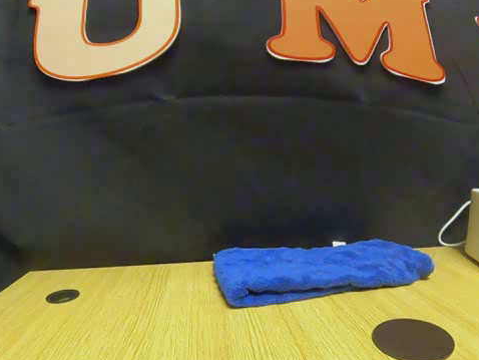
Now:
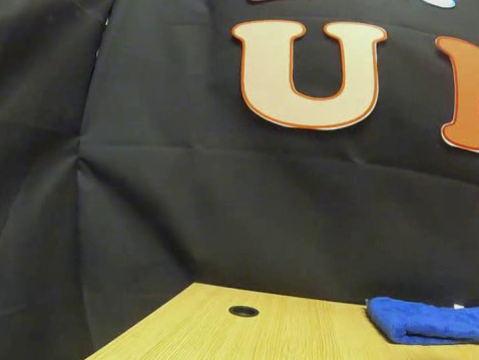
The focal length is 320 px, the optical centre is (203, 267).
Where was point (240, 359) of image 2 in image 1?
[24, 359]
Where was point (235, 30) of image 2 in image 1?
[32, 0]
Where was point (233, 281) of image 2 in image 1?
[66, 261]
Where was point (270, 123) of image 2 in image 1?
[64, 82]
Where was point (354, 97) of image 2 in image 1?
[153, 31]
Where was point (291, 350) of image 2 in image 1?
[89, 338]
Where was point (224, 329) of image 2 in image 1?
[27, 323]
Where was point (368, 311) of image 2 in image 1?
[214, 269]
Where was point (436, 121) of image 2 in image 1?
[258, 37]
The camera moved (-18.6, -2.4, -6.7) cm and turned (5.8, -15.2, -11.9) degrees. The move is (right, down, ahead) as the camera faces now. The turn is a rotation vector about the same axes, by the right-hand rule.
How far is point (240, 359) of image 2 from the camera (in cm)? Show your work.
Same point in image 1: (24, 359)
Lens distortion: too large to triangulate
Depth ≈ 40.2 cm
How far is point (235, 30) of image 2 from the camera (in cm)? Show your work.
Same point in image 1: (32, 0)
Lens distortion: too large to triangulate
Depth ≈ 52.9 cm
